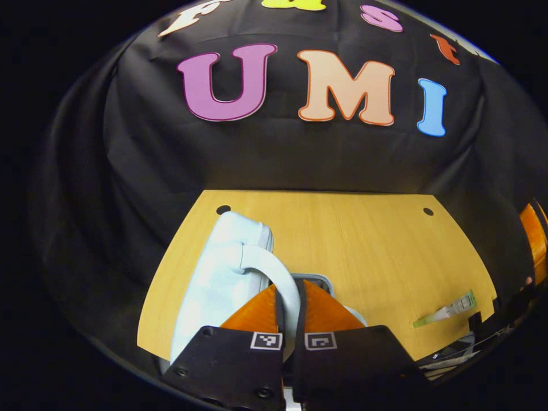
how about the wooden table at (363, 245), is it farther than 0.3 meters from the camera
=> yes
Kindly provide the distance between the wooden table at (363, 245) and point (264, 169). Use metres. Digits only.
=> 0.453
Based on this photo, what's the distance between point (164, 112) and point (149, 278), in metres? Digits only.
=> 0.934
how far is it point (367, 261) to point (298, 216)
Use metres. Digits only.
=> 0.283
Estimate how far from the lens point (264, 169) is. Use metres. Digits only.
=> 0.661
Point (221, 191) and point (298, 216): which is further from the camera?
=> point (221, 191)
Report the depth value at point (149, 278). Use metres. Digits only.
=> 0.778
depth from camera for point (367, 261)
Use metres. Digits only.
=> 0.433
